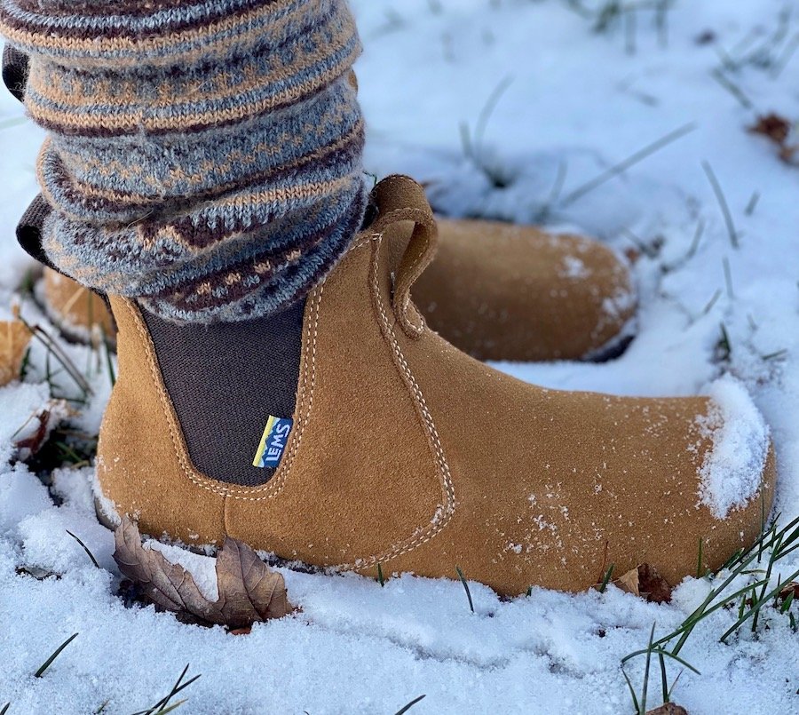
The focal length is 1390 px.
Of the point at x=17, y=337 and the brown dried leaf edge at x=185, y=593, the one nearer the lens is the brown dried leaf edge at x=185, y=593.
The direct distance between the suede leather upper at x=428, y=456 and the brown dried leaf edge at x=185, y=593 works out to 0.110 meters.
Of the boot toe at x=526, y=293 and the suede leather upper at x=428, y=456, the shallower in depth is the suede leather upper.
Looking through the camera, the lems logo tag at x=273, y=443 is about 0.538 meters away.
